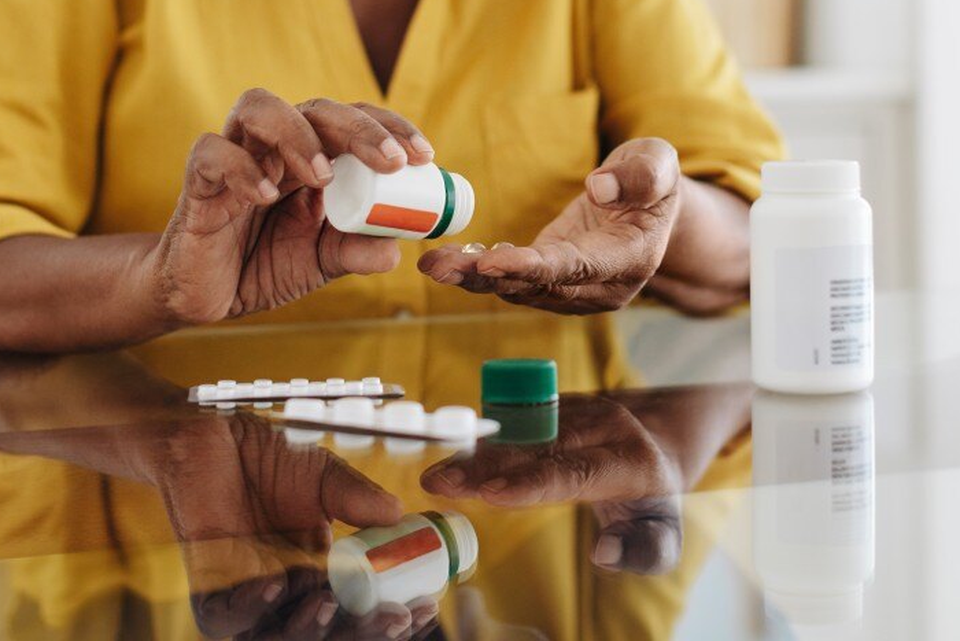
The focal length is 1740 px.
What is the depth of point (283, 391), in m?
0.95
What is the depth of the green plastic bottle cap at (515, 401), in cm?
93.8
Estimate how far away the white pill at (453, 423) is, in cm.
85.3
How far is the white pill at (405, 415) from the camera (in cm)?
86.3
